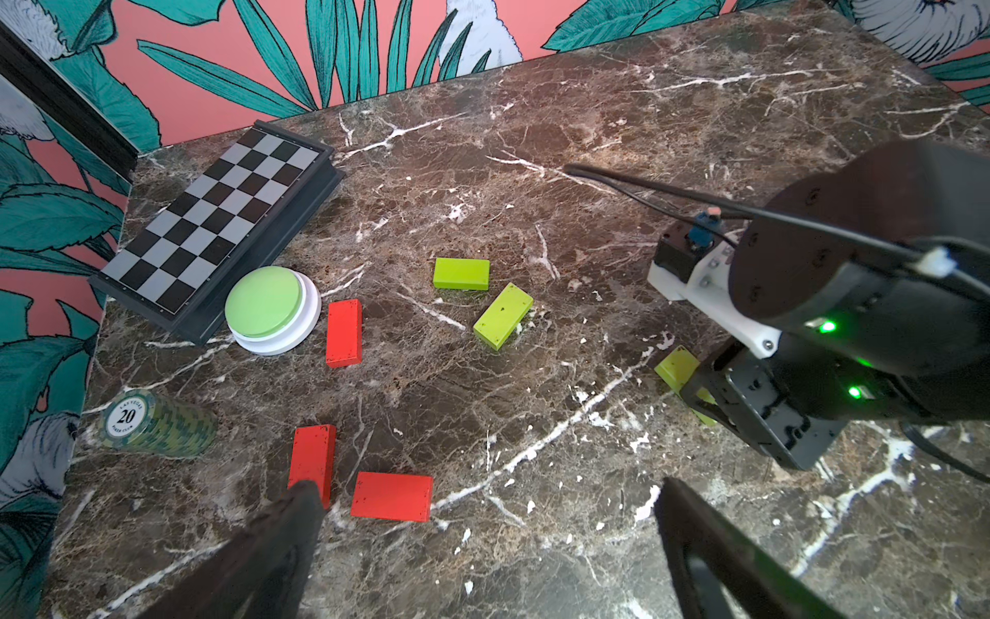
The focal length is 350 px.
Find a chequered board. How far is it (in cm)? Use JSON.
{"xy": [187, 241], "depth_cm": 36.4}
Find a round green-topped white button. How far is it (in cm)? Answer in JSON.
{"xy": [266, 295], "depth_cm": 33.9}
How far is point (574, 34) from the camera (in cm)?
57.2
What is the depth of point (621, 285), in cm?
36.5
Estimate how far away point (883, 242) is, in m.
0.10
